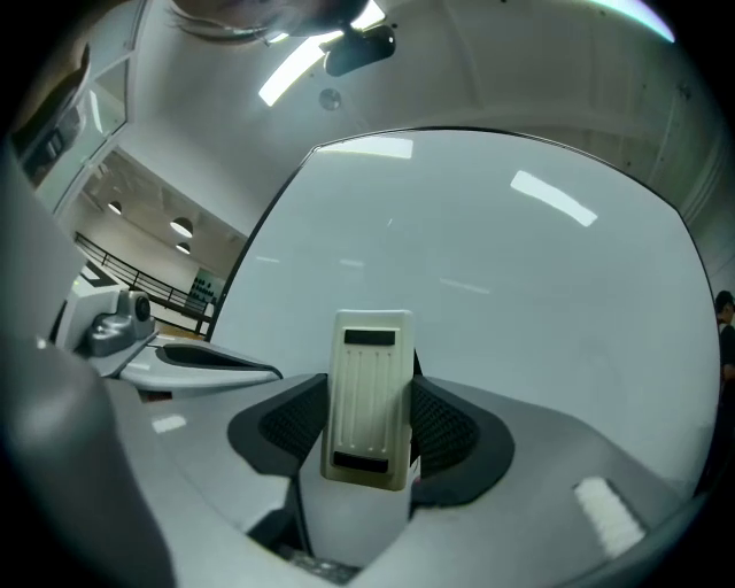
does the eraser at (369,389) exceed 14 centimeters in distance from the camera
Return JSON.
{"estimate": false}

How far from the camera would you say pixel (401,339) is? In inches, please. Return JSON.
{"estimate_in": 3.9}

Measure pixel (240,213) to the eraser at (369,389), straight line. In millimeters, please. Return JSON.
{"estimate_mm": 2903}

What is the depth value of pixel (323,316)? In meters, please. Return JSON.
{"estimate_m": 0.201}

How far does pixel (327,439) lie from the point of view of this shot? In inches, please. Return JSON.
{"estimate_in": 3.4}

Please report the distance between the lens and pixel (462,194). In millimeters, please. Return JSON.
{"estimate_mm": 212}

